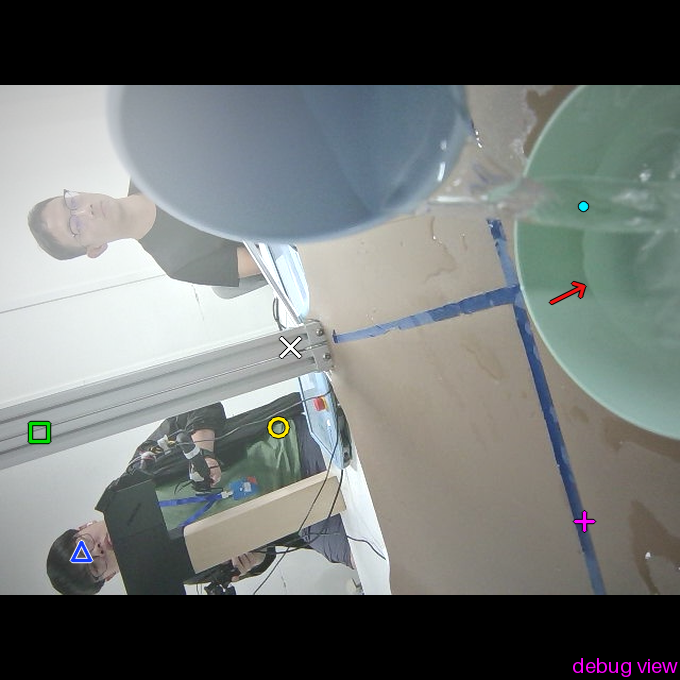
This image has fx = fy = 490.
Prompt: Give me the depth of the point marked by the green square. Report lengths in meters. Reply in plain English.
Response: 0.534 m from the camera.

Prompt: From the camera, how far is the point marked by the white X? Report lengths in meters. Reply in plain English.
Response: About 0.622 m.

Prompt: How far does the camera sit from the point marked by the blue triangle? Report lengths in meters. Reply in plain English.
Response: It's 1.462 m away.

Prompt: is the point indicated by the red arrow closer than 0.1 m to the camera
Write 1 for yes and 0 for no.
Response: 0

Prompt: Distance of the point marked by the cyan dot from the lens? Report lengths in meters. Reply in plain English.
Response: I'd say 0.197 m.

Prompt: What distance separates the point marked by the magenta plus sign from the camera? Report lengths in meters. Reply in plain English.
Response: Around 0.280 m.

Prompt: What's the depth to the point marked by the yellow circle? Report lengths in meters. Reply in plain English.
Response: 1.618 m.

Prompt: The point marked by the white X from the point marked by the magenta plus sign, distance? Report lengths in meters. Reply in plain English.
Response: roughly 0.408 m

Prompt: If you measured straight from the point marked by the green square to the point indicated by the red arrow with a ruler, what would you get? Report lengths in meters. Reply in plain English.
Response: Approximately 0.553 m.

